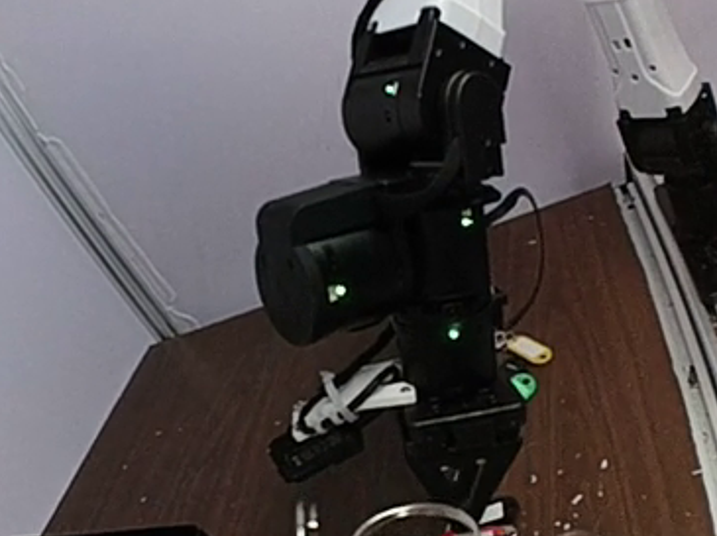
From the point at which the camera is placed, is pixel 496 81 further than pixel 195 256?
No

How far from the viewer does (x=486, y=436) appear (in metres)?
0.34

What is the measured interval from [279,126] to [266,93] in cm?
4.7

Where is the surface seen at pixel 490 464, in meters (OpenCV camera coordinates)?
(0.077, 0.112, 0.364)

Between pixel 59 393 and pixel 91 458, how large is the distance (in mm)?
97

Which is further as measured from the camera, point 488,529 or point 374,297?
point 488,529

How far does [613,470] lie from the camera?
42.6cm

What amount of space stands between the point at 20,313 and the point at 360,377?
1.999ft

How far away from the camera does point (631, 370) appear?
49.3cm

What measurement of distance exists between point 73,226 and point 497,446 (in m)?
0.78

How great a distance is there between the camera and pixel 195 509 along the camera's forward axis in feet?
1.99

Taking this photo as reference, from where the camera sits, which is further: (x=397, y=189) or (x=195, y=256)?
(x=195, y=256)

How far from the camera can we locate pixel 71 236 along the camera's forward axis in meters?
0.92

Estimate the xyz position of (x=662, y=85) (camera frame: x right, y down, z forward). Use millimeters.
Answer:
(235, -139, 460)

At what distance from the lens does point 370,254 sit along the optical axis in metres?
0.31

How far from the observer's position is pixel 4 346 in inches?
29.38

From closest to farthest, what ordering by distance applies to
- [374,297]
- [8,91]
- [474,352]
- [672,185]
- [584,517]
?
1. [374,297]
2. [474,352]
3. [584,517]
4. [672,185]
5. [8,91]

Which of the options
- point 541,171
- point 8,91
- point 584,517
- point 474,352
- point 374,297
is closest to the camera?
point 374,297

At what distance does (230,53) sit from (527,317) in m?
0.47

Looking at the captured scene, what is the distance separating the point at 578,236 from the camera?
0.68 meters

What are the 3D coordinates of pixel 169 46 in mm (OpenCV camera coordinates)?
(-235, -283, 781)

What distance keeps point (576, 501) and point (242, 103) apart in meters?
0.62

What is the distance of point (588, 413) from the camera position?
18.93 inches
